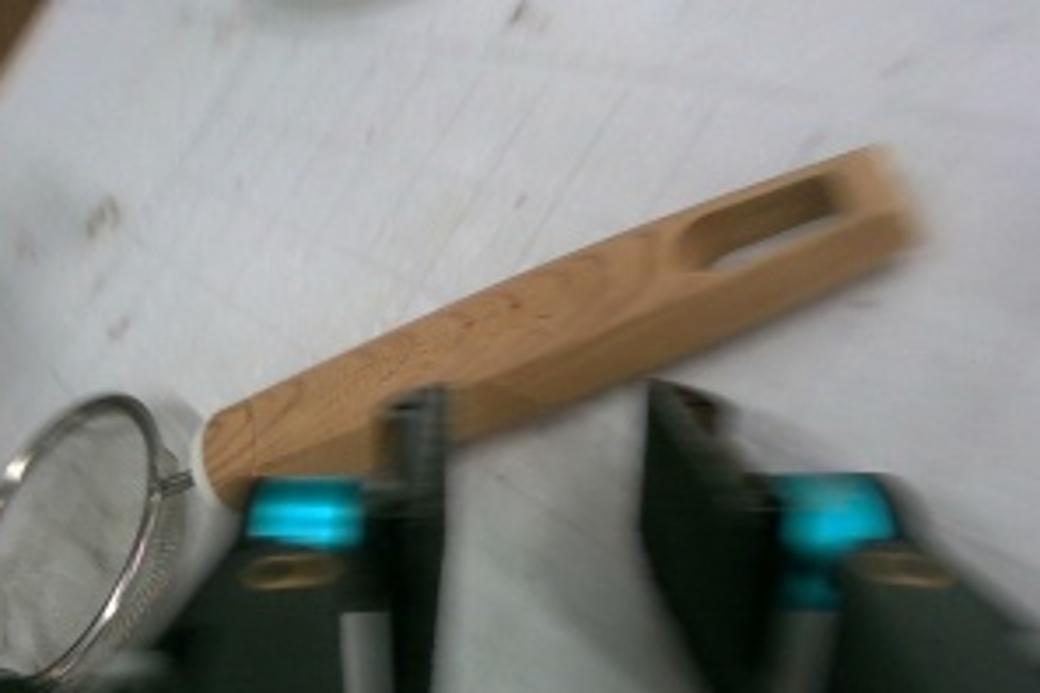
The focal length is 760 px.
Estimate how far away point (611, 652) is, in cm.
10.6
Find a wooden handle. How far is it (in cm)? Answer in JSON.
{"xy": [642, 299], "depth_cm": 10.6}
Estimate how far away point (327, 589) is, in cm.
6.7
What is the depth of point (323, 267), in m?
0.174
